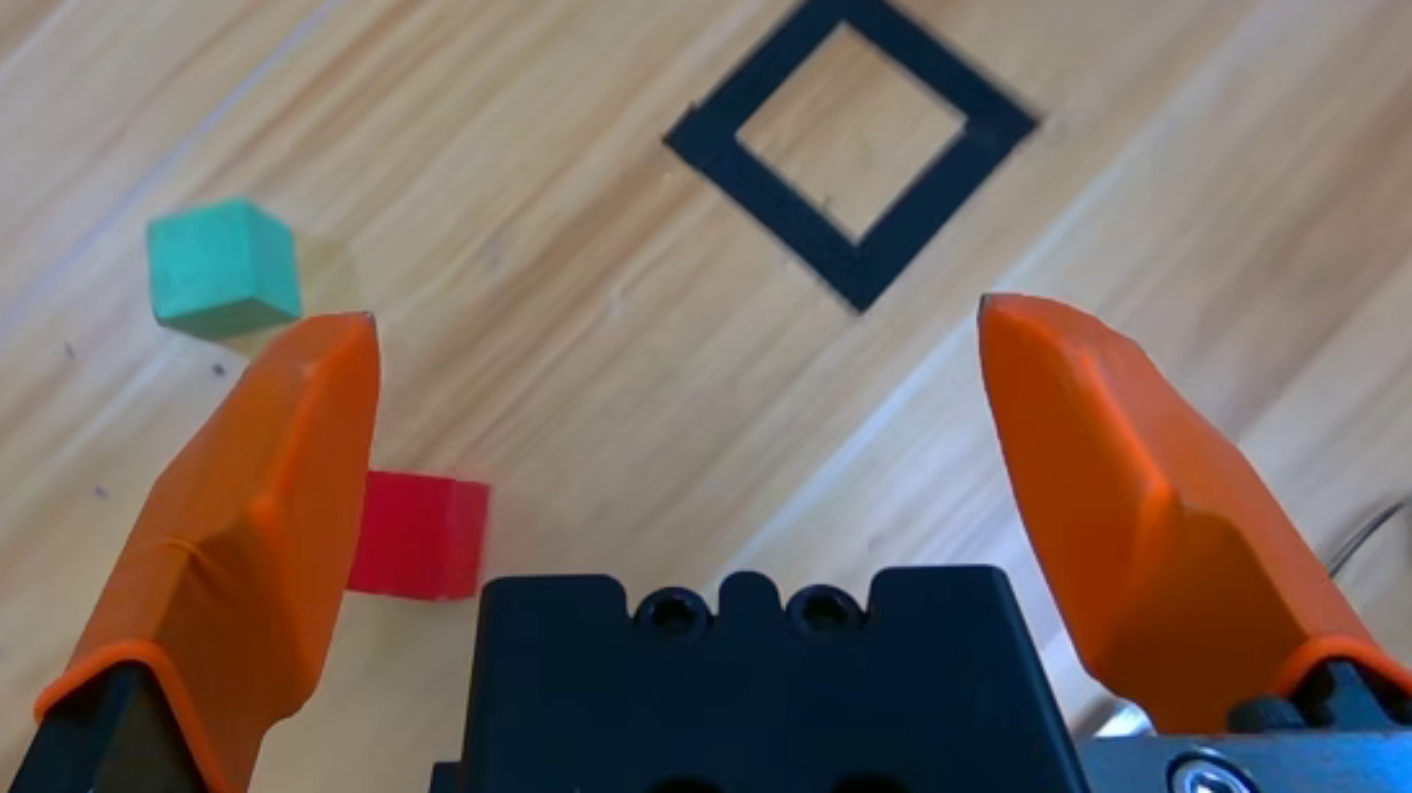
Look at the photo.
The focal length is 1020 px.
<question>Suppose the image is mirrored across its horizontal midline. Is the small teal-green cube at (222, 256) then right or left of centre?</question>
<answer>left</answer>
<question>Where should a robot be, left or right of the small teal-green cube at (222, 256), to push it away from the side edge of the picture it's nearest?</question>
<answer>left</answer>
